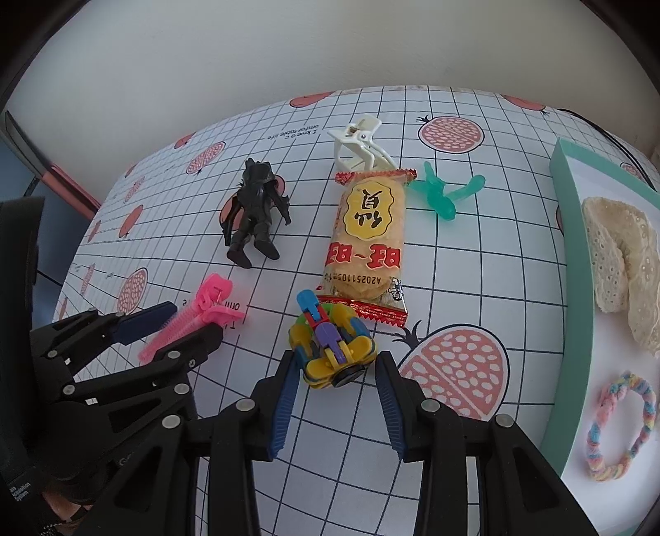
checking depth order, the point at [464, 295] or the point at [136, 149] nearer the camera?
Answer: point at [464, 295]
What's the depth to the point at [439, 257] (cm)? Number only.
Answer: 14.6
How far away from the viewer does the point at [185, 477] sit (cm)? Number only.
Answer: 5.0
